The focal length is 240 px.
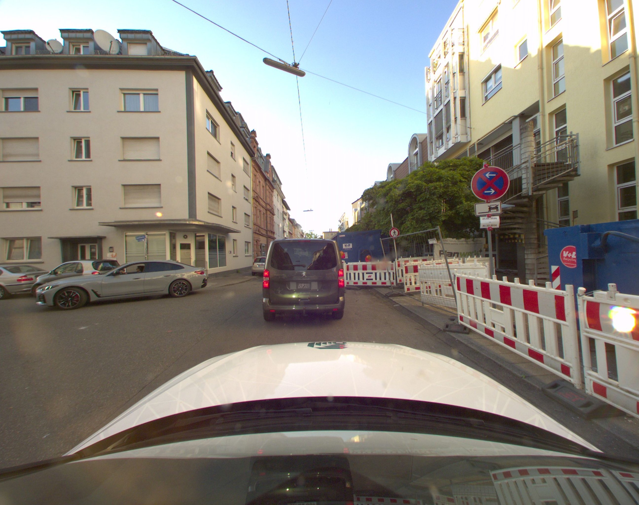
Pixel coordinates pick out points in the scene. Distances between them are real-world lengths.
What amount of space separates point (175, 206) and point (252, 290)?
25.1 feet

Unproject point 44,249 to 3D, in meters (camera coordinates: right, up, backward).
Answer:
(-15.64, 0.06, -13.38)

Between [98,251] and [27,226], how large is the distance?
13.8ft

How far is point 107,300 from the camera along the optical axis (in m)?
7.79

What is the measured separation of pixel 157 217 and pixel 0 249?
8662 millimetres

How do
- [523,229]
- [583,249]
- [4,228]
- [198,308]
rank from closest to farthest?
[583,249]
[198,308]
[523,229]
[4,228]

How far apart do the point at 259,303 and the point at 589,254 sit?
7135mm

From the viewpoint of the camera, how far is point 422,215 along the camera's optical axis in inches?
353

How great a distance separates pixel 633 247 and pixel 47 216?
72.3 ft

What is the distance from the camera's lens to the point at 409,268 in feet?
26.8

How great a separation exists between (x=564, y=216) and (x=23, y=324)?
58.7 feet

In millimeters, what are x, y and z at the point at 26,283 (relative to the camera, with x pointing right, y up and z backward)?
(-12699, -1377, -10187)

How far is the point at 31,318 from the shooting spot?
21.3 feet

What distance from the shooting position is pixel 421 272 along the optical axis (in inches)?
253

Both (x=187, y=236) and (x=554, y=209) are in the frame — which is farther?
(x=187, y=236)

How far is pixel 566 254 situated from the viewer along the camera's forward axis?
144 inches

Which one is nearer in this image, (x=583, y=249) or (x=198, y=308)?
(x=583, y=249)

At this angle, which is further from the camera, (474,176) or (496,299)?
(474,176)

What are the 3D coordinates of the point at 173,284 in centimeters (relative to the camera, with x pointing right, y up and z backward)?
(-563, -125, -898)

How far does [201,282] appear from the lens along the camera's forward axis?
9.59m

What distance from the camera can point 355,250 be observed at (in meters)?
11.8

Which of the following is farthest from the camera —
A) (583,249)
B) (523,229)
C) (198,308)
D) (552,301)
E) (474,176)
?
(523,229)

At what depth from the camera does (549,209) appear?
1001cm
